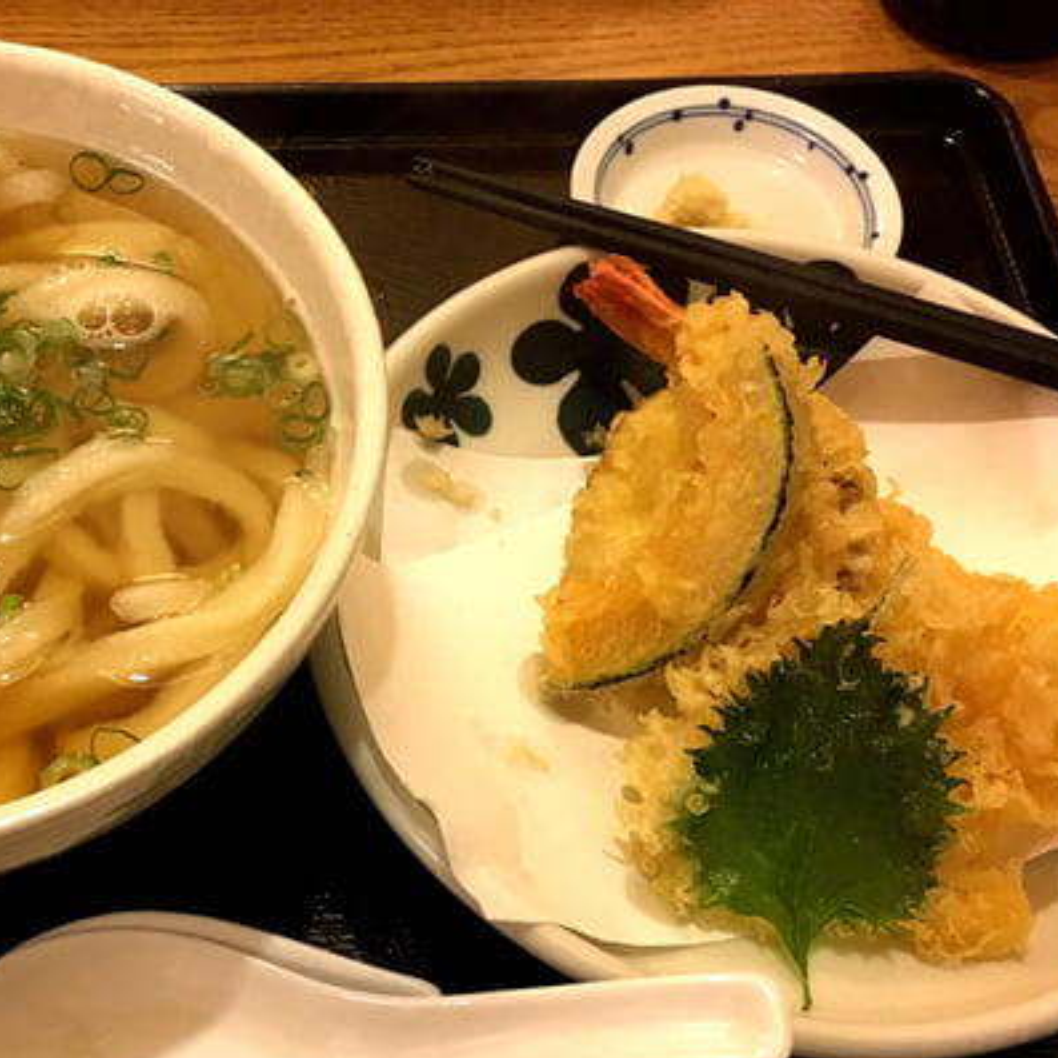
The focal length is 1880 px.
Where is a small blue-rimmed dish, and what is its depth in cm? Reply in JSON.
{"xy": [742, 169], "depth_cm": 49.8}
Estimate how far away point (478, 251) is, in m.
0.471
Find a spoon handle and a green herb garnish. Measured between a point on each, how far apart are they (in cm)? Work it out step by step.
Spoon handle: pixel (584, 1035), depth ≈ 32.3 cm
Green herb garnish: pixel (822, 795), depth ≈ 35.8 cm
Offset across the image ≈ 6.4 cm
Depth offset = 35.8 − 32.3 = 3.5 cm
Total distance = √(offset across the image² + depth offset²) = √(6.4² + 3.5²) = 7.3 cm
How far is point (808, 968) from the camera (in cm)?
35.3
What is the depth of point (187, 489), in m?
0.374
